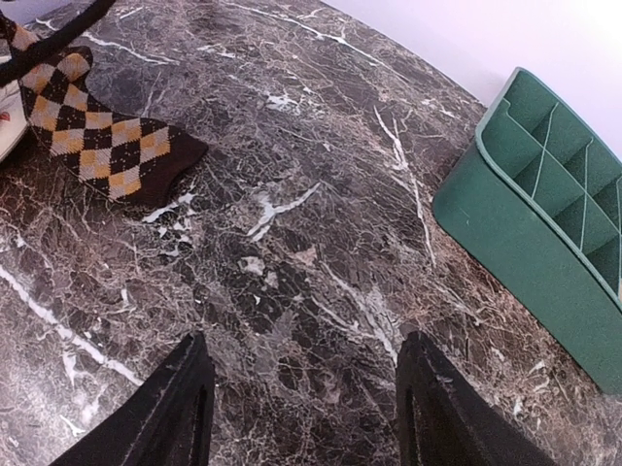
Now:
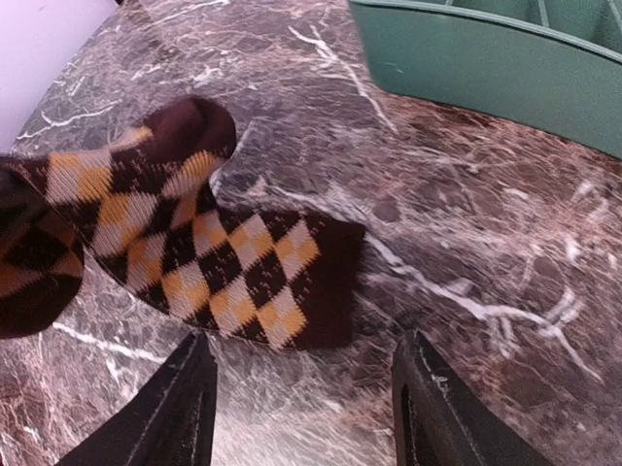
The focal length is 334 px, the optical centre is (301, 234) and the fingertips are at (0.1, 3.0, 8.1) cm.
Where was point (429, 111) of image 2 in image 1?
[463, 259]
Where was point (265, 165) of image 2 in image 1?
[321, 237]
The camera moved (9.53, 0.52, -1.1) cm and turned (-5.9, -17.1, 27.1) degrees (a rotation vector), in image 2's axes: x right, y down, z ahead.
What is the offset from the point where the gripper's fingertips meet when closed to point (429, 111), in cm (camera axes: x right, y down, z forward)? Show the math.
In image 1: (463, 259)
Lens distortion: large, but it mostly cancels out here
Corrected for the turn = (463, 259) rotated by (5.9, 17.1, -27.1) degrees = (593, 105)
Disparity in x = 593 - 429 = 164 px
Pixels from centre = 593 - 301 = 292 px
Depth = (focal length * move right - pixels from centre * move ahead) / disparity = (334 * 9.53 - 292 * (-1.1)) / 164 = (3183.02 - (-321.2)) / 164 = 3504.22 / 164 = 21.4 cm
Right of the camera: about 9.0 cm
Down from the camera: about -8.7 cm
Offset = (right, down, depth) - fingertips = (9.0, -8.7, 21.4) - (0.1, 3.0, 8.1) = (8.9, -11.7, 13.3) cm
Between the fingers? no
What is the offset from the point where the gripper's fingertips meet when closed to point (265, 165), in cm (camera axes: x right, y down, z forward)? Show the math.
In image 1: (321, 237)
Lens distortion: small
Corrected for the turn = (321, 237) rotated by (5.9, 17.1, -27.1) degrees = (413, 168)
Disparity in x = 413 - 265 = 148 px
Pixels from centre = 413 - 301 = 112 px
Depth = (focal length * move right - pixels from centre * move ahead) / disparity = (334 * 9.53 - 112 * (-1.1)) / 148 = (3183.02 - (-123.2)) / 148 = 3306.22 / 148 = 22.3 cm
Right of the camera = (x - centre x) * depth / focal length = (265 - 301) * 22.3 / 334 = -2.4 cm
Down from the camera = (y - centre y) * depth / focal length = (165 - 234) * 22.3 / 334 = -4.6 cm
Offset = (right, down, depth) - fingertips = (-2.4, -4.6, 22.3) - (0.1, 3.0, 8.1) = (-2.5, -7.6, 14.2) cm
Between the fingers? no
